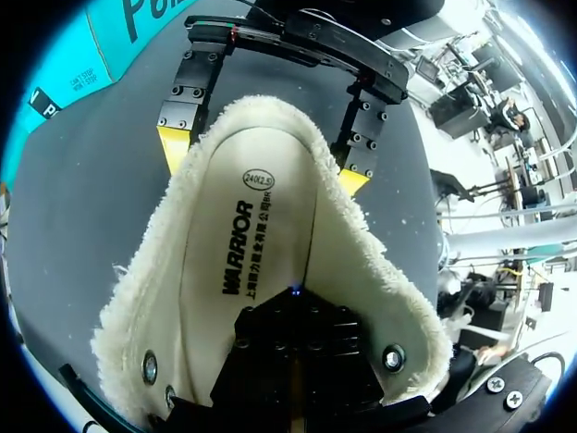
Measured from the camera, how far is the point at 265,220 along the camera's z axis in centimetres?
9.9

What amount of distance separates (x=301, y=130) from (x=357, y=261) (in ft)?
0.253

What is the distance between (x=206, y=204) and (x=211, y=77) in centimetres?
6.3

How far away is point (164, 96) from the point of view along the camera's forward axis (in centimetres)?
12.0

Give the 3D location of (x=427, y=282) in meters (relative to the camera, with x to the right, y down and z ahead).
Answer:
(0.150, 0.071, 0.163)

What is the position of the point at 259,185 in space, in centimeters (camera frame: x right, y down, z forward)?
(-1.5, -1.6, 10.2)

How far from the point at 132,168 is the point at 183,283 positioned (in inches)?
3.78

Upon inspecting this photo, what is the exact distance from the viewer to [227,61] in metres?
0.141

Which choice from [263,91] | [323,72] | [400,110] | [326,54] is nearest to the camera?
[326,54]

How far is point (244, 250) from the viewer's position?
9.7 centimetres

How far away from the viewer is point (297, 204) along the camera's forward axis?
105 mm

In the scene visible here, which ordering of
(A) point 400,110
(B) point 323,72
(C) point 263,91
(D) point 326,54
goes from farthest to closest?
(A) point 400,110 → (B) point 323,72 → (C) point 263,91 → (D) point 326,54

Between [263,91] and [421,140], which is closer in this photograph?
[263,91]

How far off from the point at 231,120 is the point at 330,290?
0.334 ft

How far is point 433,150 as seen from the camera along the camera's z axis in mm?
1357

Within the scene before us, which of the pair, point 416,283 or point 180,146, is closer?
point 180,146

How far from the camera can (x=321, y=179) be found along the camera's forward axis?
0.094m

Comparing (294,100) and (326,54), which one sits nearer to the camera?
(326,54)

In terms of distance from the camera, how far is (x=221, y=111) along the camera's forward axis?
132 mm

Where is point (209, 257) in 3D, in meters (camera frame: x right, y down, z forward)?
(-0.040, 0.020, 0.091)

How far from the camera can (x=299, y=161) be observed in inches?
4.29

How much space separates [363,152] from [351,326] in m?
0.087
